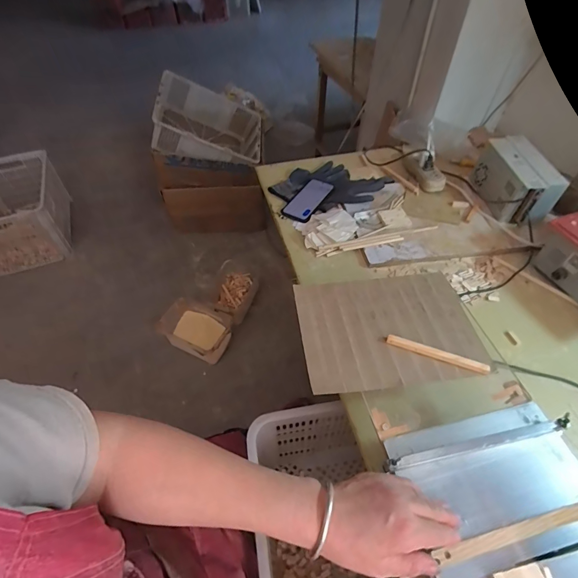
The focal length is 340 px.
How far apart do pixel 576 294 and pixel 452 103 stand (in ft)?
2.257

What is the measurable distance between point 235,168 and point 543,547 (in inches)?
59.50

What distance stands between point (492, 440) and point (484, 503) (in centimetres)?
7.4

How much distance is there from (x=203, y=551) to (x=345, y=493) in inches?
10.66

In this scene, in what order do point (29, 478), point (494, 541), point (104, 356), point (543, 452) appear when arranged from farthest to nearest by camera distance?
point (104, 356) > point (543, 452) > point (494, 541) > point (29, 478)

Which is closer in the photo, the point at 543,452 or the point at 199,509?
the point at 199,509

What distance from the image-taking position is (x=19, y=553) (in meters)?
0.180

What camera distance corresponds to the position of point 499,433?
446 millimetres

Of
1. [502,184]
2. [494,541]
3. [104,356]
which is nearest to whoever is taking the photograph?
[494,541]

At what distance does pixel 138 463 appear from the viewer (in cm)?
31.9

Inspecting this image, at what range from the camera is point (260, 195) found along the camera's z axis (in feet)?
5.597

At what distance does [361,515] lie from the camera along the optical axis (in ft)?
1.110

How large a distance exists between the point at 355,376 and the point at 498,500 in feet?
0.703

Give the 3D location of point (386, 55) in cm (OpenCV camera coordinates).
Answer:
(31.8, -76.2, 113.2)

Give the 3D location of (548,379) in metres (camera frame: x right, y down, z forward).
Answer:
(0.445, 0.156, 0.598)

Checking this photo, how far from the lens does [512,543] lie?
15.04 inches

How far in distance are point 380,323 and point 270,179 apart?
0.580 meters

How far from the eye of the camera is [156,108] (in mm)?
1406

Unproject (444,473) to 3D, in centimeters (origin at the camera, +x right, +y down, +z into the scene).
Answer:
(19.2, 22.8, 42.8)

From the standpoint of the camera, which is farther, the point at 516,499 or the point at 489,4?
the point at 489,4

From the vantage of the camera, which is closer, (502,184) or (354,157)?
(502,184)

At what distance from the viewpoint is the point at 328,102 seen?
6.841 ft

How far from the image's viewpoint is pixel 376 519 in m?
0.333
